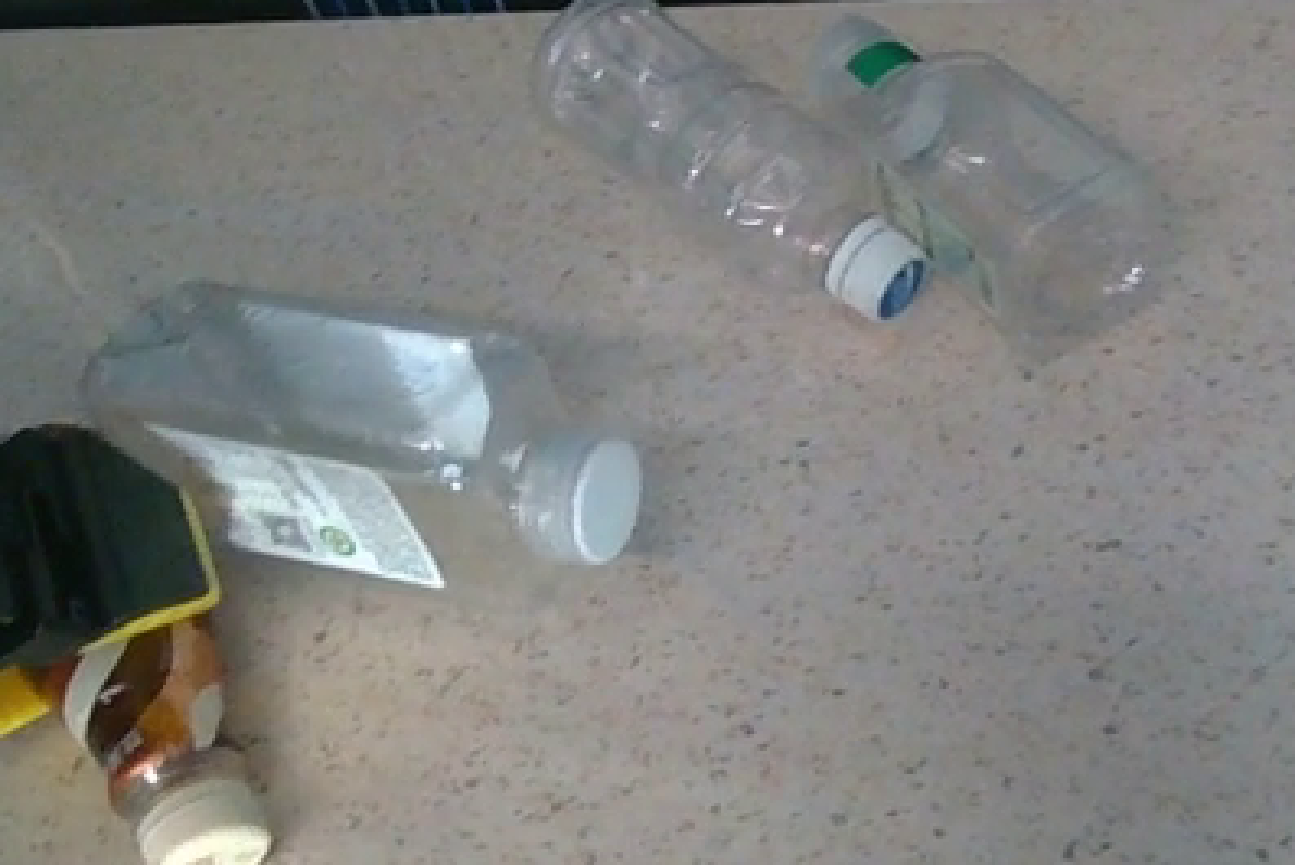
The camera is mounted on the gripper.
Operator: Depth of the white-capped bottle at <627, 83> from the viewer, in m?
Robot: Around 0.448 m
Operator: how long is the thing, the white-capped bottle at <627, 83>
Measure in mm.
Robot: Around 164 mm
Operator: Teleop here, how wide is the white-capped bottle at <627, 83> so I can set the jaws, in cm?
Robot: Around 5.2 cm
